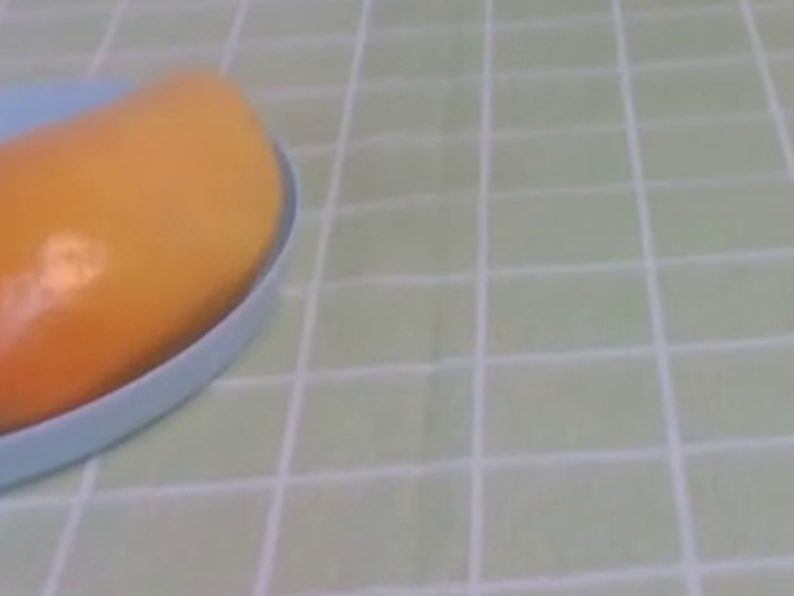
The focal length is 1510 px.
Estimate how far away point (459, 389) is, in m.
0.401
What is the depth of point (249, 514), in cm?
36.7
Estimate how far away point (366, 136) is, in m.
0.513
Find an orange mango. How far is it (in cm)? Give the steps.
Position in the image: (91, 249)
Opposite edges: (30, 133), (148, 368)
Size in pixels = √((148 − 30)² + (368 − 133)²) = 263 px
Actual size ≈ 7.1 cm
Depth = focal length × actual size ÷ size in pixels = 1510 × 7.1 ÷ 263 = 40.8 cm
